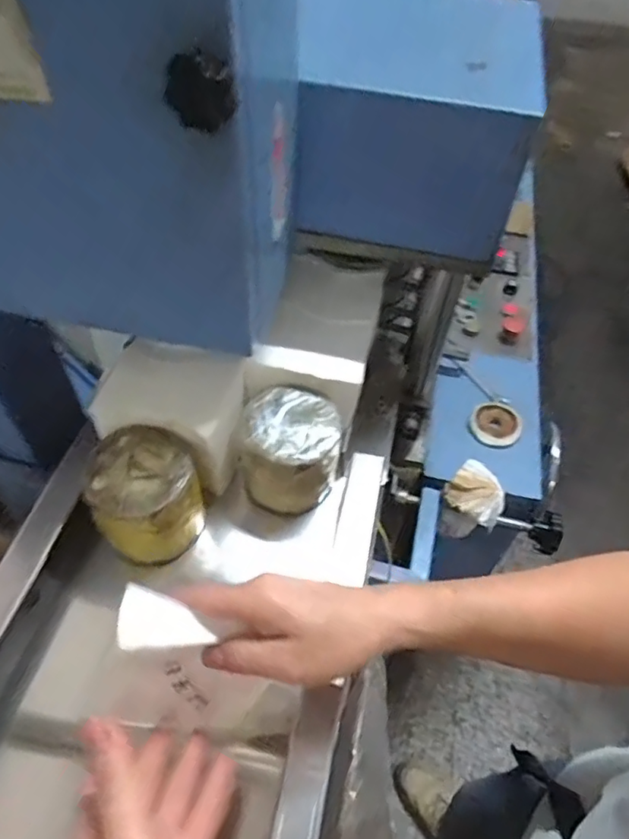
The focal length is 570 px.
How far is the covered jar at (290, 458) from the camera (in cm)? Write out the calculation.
Edge pixels: (290, 386), (290, 515)
True span ≈ 12.9 cm
Span in the image = 515 − 386 = 129 px
Distance from the camera = focal length × true span / span in the image = 570 × 12.9 / 129 = 57.0 cm
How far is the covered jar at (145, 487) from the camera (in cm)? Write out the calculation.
Edge pixels: (144, 425), (144, 565)
True span ≈ 13.1 cm
Span in the image = 565 − 425 = 140 px
Distance from the camera = focal length × true span / span in the image = 570 × 13.1 / 140 = 53.3 cm
